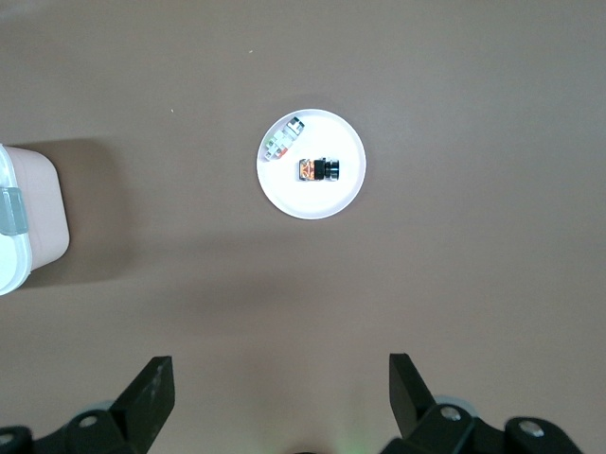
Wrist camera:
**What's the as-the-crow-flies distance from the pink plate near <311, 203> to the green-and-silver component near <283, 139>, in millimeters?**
About 121 mm

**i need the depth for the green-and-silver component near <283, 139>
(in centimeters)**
About 59.8 cm

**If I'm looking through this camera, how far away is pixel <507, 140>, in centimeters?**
About 62.4 cm

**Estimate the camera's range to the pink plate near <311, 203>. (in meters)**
About 0.644 m

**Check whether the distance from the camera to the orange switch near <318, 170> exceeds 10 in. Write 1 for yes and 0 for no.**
1

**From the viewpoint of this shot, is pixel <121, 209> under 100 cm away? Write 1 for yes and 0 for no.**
1

